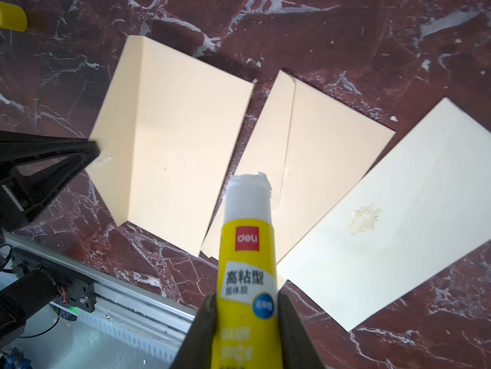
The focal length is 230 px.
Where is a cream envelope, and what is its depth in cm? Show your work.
Location: (450, 188)
Edge pixels: (365, 176), (451, 263)
Span in pixels = √((451 - 365)² + (263 - 176)²) = 122 px
Real span ≈ 11.0 cm
Distance from the camera = focal length · real span / span in pixels = 230 · 11.0 / 122 = 20.7 cm
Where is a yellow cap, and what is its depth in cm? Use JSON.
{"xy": [7, 16], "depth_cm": 25.8}
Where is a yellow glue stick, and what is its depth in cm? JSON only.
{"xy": [247, 343], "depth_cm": 7.1}
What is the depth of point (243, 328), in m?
0.075
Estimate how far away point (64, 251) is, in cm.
40.7
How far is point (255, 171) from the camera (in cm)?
24.3
